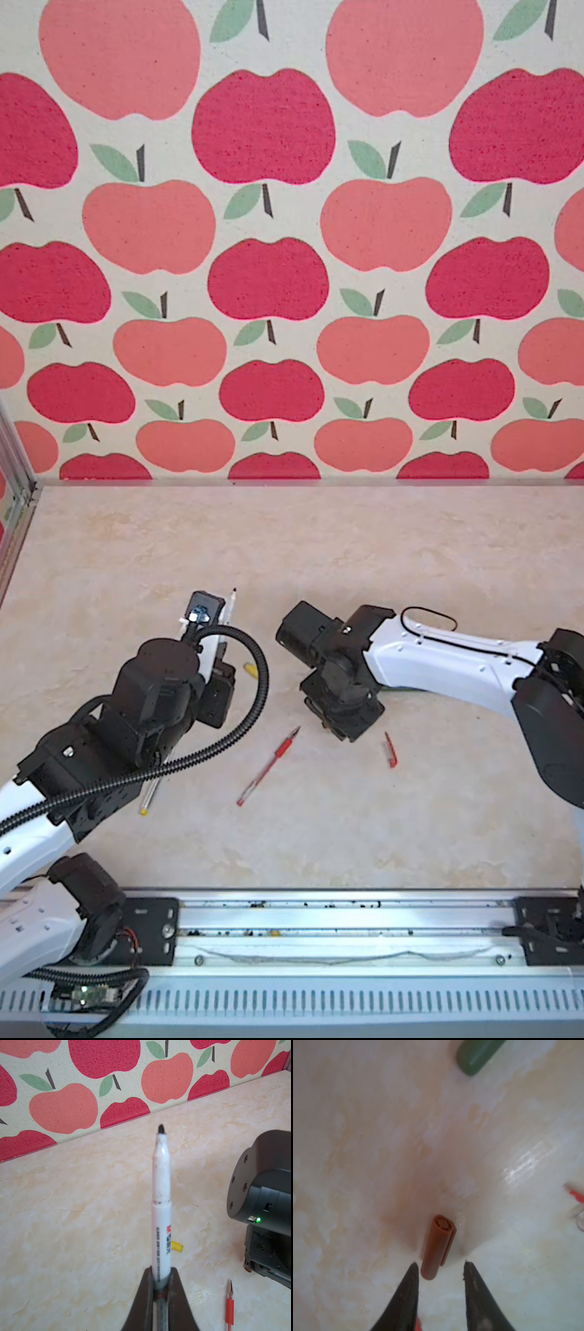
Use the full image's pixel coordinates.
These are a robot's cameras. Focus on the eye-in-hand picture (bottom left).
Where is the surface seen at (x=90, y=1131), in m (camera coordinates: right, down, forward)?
(-0.189, -0.177, 0.588)

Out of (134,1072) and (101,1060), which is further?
(134,1072)

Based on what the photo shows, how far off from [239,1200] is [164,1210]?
0.232ft

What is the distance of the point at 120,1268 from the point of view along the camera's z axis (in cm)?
30.5

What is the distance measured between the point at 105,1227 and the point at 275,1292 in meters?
0.319

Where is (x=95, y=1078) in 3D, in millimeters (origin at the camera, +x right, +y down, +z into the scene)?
(-141, -292, 482)

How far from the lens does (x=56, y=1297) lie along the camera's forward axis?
0.983ft

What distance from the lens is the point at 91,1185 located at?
42.7 cm

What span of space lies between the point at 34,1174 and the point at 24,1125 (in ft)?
0.491

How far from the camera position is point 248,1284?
9.99 inches

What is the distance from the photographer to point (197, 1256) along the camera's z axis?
0.291m

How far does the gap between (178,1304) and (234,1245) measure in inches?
10.87

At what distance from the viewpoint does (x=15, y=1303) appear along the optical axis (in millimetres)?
307

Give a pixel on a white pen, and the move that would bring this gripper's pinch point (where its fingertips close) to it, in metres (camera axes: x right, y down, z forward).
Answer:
[161,1191], offset (0.000, -0.046, -0.020)

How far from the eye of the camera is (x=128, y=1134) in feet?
1.692

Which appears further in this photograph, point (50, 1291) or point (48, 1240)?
point (48, 1240)

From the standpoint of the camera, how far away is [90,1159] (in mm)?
481
